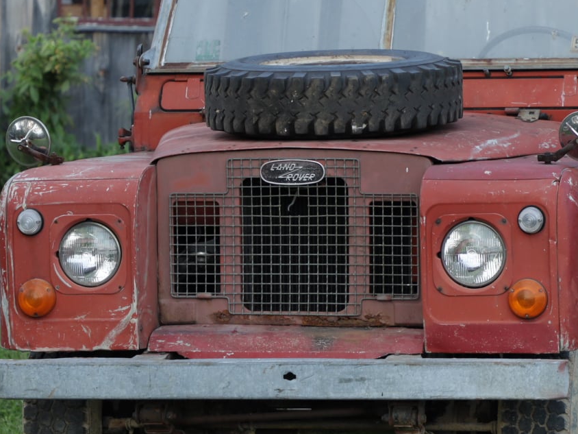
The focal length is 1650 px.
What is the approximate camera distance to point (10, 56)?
13.4 m

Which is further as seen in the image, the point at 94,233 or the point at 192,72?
the point at 192,72

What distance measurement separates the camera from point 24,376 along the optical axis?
486 centimetres

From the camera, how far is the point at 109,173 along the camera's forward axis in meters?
5.03

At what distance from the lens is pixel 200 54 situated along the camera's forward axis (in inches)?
237

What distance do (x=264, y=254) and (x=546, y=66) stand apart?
1295mm

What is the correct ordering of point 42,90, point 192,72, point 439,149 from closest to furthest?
point 439,149
point 192,72
point 42,90

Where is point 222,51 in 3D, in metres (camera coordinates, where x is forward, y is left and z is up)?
(6.00, 0.24, 0.60)

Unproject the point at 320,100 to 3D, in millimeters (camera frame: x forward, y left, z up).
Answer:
(4978, -94, 351)

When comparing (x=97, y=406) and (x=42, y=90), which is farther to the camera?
(x=42, y=90)

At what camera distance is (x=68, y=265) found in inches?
196

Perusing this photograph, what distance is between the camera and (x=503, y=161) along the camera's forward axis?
492cm

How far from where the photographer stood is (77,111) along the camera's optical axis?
13.6 m

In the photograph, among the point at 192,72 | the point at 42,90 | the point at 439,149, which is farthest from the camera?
the point at 42,90

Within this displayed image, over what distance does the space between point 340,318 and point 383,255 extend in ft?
0.78

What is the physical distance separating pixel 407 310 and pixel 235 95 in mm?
843

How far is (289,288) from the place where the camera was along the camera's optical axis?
5074 millimetres

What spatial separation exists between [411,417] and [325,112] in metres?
0.94

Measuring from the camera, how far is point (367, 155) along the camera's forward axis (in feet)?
16.2

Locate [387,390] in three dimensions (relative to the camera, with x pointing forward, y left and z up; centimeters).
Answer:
(463, -28, -49)

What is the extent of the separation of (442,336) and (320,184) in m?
0.62

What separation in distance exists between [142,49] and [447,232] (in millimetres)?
2130
